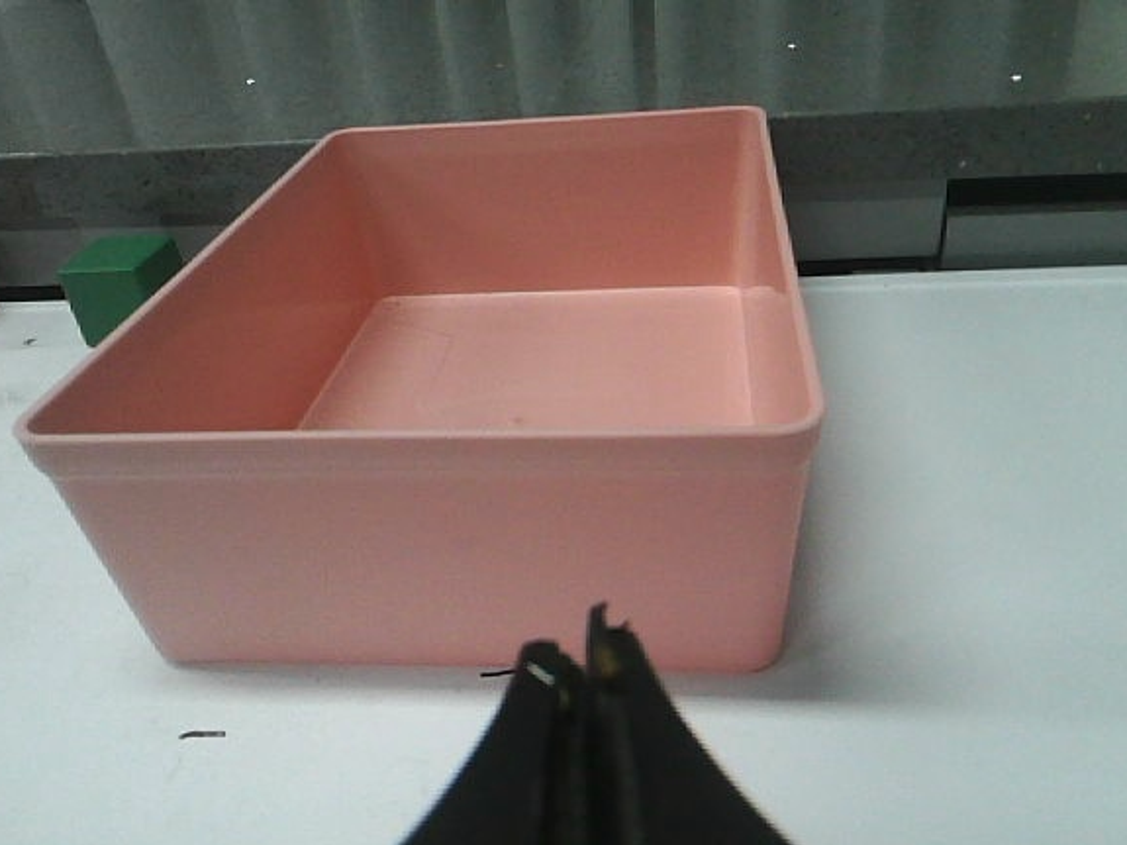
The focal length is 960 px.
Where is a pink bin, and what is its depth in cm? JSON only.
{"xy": [434, 528], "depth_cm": 29.2}
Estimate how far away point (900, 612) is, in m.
0.341
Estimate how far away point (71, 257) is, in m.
0.627
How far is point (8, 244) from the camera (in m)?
0.629
